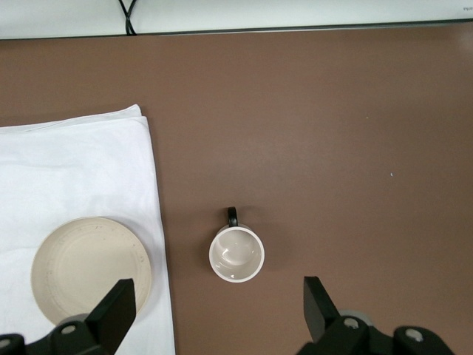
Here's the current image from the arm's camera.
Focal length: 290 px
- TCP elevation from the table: 41 cm
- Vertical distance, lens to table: 58 cm
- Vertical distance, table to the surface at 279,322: 0 cm
